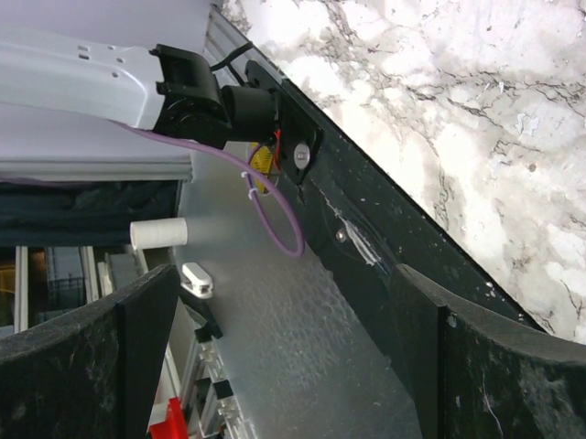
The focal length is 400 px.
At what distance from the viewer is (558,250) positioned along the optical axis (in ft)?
0.710

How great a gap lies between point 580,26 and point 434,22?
10.0 cm

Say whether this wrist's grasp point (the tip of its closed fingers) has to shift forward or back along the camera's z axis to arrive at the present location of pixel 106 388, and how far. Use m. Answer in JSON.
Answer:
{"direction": "back", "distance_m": 0.056}

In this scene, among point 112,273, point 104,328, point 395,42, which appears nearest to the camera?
point 104,328

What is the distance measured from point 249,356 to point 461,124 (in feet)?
1.547

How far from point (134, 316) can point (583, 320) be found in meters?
0.224

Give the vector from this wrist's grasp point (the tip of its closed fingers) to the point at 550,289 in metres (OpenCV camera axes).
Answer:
(0.151, 0.021, 0.072)

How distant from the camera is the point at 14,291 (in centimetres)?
218.1

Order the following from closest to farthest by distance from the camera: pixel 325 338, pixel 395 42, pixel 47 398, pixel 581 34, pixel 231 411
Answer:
pixel 47 398, pixel 581 34, pixel 395 42, pixel 325 338, pixel 231 411

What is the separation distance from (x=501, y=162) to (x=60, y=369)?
9.81 inches

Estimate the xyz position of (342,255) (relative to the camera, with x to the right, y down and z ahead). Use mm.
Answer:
(48, 35, 383)

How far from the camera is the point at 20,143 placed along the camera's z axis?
2.121ft

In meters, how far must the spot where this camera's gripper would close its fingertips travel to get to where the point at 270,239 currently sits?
0.368

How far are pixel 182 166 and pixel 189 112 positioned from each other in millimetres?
421

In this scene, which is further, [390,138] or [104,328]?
[390,138]

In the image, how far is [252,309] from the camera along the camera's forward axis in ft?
1.916

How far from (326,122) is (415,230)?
15.4 centimetres

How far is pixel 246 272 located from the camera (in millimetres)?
593

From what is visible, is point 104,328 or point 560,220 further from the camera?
point 560,220

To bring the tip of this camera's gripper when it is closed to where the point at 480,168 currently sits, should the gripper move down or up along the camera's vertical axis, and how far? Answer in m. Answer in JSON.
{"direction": "up", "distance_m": 0.052}

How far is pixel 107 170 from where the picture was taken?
2.373ft

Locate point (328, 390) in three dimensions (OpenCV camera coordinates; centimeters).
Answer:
(3.8, 18.3, 42.2)

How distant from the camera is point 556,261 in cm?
21.8

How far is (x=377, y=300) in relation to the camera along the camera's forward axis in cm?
34.4

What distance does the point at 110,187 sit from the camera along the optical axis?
0.777 m

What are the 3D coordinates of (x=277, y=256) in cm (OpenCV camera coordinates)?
(-1.9, 4.7, 50.3)

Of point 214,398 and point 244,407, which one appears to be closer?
point 244,407
